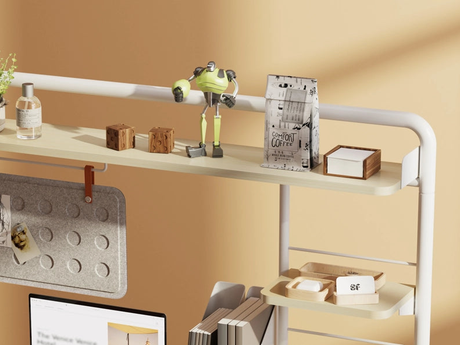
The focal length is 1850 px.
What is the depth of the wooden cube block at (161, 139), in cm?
427.8
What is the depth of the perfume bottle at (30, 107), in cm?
443.5
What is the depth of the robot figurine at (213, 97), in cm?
418.7
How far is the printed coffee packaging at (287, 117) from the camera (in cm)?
399.7
